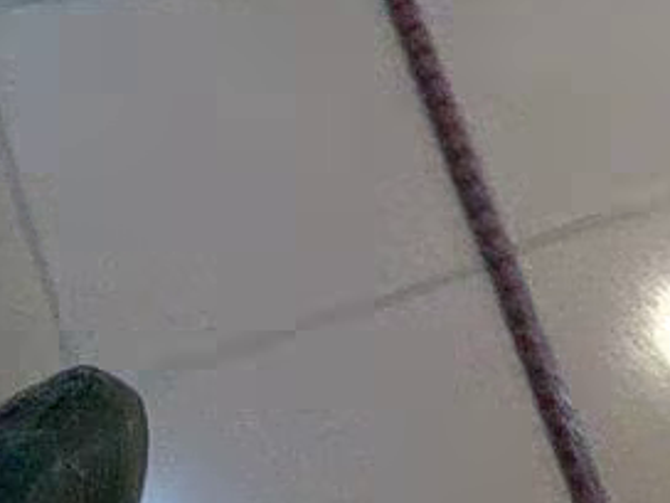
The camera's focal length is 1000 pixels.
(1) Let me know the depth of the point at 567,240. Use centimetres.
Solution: 70.3 cm.
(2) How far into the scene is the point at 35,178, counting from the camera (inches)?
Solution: 28.7 in.
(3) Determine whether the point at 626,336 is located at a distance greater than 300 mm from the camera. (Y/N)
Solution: Y.
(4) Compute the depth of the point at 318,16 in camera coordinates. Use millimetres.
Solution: 756 mm.
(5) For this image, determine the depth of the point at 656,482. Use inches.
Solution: 25.8 in.
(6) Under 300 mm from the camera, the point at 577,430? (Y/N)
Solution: N.
